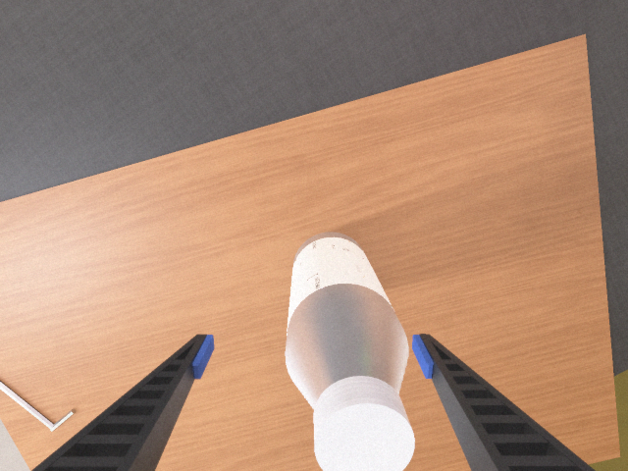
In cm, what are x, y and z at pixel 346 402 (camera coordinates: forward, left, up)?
(11.0, -1.0, -4.9)

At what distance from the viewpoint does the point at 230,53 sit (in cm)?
23.4

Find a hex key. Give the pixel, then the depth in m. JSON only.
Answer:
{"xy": [34, 410], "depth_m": 0.288}

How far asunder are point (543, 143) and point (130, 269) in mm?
293

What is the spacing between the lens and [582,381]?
296 mm

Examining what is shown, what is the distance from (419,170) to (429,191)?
0.054ft

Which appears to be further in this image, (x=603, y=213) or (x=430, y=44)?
(x=603, y=213)

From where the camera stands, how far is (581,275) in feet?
0.90

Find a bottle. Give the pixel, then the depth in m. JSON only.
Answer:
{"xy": [347, 357], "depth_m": 0.131}

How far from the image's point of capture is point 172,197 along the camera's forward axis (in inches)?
9.94

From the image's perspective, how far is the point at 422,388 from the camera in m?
0.29

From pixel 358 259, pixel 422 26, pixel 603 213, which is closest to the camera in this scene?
pixel 358 259

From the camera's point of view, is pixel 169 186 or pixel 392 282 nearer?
pixel 169 186

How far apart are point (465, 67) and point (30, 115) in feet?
0.91

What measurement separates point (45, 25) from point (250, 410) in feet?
0.97

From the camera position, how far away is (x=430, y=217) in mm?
260

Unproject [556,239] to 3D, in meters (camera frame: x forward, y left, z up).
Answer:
(0.266, -0.171, -0.003)

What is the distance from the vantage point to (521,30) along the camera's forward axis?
9.23 inches

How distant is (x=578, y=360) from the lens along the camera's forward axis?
0.29 meters
